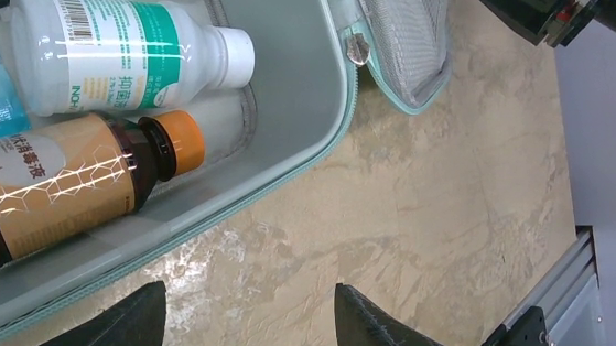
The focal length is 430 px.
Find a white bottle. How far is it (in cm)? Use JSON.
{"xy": [90, 53], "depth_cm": 15.6}
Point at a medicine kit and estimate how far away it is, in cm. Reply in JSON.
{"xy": [323, 17], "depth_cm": 18.5}
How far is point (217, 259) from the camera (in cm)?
24.7
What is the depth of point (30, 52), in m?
0.149
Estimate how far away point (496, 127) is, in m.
0.442
